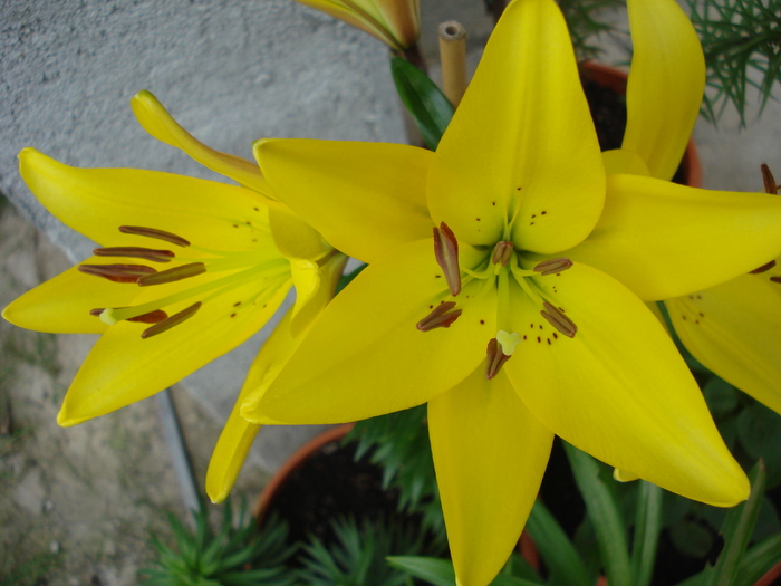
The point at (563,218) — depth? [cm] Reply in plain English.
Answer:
About 26.2 cm.
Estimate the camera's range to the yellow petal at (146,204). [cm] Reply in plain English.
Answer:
The camera is 28.6 cm from the yellow petal at (146,204).
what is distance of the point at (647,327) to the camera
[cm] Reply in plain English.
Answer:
Around 25.7 cm.
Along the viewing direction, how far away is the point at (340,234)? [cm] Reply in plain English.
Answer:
It's roughly 25.6 cm from the lens.
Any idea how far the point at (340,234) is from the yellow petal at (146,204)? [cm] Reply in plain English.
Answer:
~7.3 cm
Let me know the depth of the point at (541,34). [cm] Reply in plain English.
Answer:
Roughly 23.9 cm.
